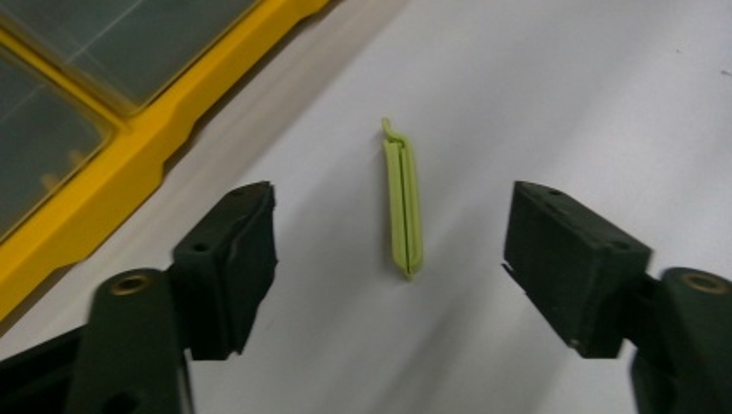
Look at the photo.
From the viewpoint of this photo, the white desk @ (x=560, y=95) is 0.16 m away.
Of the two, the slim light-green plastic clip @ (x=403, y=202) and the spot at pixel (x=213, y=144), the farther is the spot at pixel (x=213, y=144).
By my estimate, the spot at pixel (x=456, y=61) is 0.18 m from the camera.
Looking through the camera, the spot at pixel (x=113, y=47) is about 0.15 m away.
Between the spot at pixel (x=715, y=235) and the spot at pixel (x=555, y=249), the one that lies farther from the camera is the spot at pixel (x=715, y=235).
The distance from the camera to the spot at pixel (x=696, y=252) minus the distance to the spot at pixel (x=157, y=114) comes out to -0.04 m.
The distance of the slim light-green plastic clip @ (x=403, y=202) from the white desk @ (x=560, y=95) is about 0.08 m.
